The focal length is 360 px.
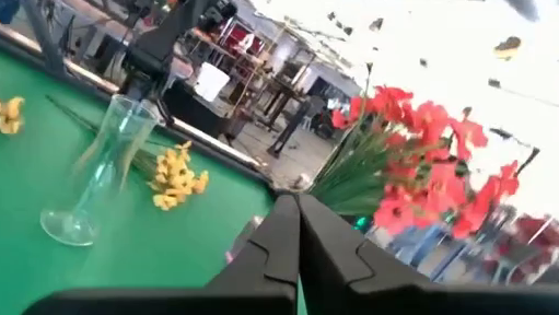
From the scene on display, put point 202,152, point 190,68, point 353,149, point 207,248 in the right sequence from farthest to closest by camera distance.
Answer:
1. point 190,68
2. point 202,152
3. point 207,248
4. point 353,149

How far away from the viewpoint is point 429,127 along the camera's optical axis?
0.330 metres

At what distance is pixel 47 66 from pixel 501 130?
4.544 metres

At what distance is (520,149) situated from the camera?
401.8 centimetres

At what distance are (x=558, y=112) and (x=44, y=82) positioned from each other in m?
4.652

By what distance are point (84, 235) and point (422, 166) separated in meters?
0.334

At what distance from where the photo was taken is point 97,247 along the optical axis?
0.350 meters

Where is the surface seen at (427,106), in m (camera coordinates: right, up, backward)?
(0.134, 0.047, -0.333)

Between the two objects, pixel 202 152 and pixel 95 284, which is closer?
pixel 95 284

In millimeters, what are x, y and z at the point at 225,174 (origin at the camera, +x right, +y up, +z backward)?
(-122, -38, -798)

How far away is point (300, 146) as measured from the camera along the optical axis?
5.248 m

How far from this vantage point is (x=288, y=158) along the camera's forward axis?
5.235 m

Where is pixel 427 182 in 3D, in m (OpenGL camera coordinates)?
(0.136, -0.023, -0.340)

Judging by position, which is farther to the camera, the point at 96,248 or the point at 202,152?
the point at 202,152

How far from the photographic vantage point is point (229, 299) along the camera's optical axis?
34mm

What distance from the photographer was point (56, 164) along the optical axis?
43.3 cm

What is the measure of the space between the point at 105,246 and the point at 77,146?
215 mm

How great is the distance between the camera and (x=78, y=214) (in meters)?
0.334

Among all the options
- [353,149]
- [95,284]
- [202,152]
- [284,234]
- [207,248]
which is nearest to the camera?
[284,234]

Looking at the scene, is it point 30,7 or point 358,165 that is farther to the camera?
point 30,7

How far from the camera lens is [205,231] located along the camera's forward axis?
51.4 centimetres

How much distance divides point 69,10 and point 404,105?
228.2cm

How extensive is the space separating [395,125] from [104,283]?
30.6cm
